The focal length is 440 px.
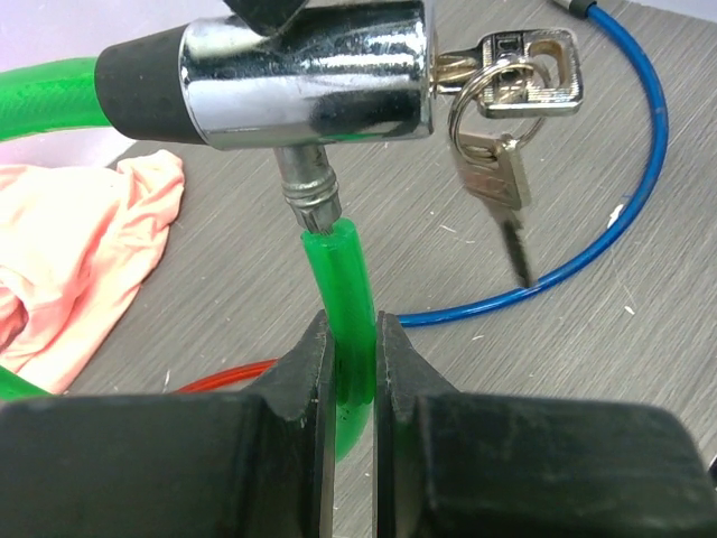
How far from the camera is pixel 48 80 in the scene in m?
0.084

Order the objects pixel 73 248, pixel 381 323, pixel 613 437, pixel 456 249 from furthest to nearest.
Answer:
pixel 73 248 → pixel 456 249 → pixel 381 323 → pixel 613 437

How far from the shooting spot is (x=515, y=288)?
38.8cm

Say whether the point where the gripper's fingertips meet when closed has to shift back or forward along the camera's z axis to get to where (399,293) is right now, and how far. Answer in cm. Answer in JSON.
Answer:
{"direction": "forward", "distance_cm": 26.3}

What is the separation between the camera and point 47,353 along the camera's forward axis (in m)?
0.447

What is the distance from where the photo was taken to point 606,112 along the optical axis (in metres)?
0.456

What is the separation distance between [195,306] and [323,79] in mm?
428

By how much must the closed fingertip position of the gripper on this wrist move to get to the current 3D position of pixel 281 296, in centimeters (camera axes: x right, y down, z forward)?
(-7.5, 0.9, 29.1)

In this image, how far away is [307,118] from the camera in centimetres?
7.3

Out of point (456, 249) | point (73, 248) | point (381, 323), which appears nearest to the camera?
point (381, 323)

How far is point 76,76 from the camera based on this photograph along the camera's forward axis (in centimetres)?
8.2

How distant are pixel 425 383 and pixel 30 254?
492 mm

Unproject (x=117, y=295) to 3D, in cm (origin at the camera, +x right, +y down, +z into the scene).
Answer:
(-26.2, 2.7, 47.3)

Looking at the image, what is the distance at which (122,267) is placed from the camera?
48.0 cm

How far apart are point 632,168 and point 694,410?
226 millimetres

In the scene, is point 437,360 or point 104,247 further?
point 104,247

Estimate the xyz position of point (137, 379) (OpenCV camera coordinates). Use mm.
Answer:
(-220, 108, 433)

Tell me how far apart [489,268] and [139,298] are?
36.9 cm

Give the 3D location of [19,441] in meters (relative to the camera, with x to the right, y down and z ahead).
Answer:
(-0.025, 0.013, 0.033)

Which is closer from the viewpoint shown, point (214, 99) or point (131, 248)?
point (214, 99)

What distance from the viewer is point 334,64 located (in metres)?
0.068

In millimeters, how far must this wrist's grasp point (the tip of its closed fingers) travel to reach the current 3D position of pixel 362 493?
248

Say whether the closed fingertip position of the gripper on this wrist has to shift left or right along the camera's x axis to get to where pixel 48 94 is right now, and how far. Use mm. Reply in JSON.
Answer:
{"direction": "left", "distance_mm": 58}

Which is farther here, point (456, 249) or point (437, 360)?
point (456, 249)

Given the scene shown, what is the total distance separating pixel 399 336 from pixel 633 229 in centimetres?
36.4

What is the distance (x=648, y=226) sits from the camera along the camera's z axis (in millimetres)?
389

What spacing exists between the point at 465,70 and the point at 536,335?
0.335 m
